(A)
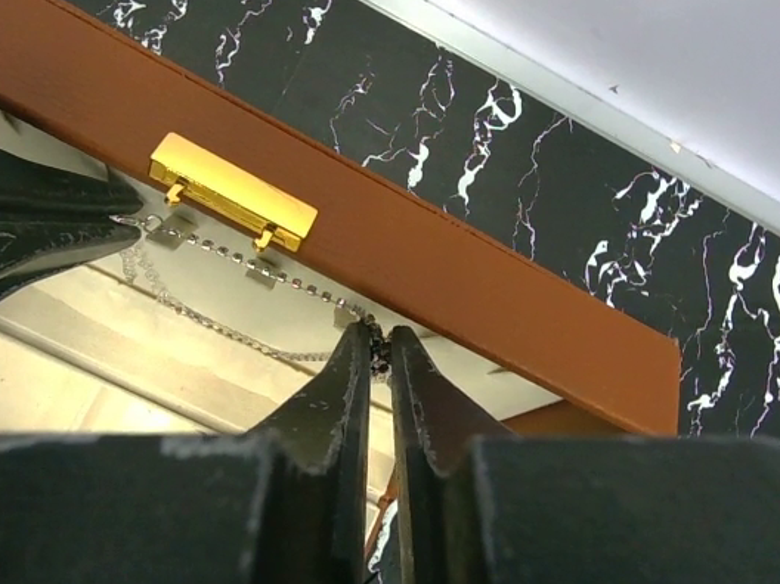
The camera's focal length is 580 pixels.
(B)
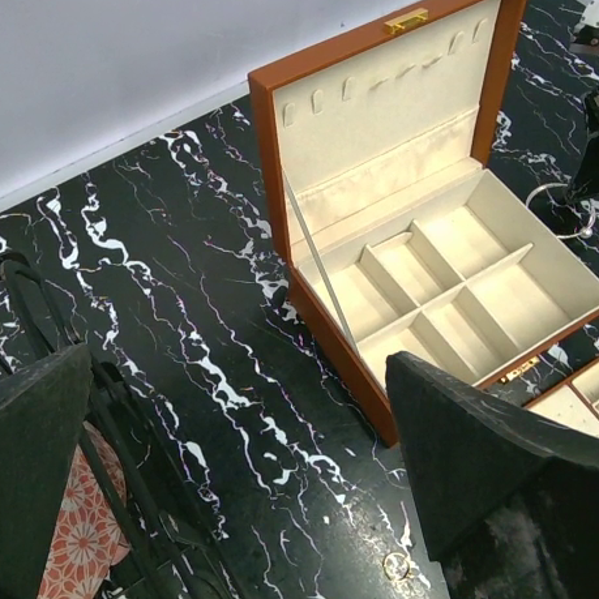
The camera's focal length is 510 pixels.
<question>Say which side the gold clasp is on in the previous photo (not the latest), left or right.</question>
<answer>left</answer>
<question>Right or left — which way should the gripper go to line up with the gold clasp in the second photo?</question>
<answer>right</answer>
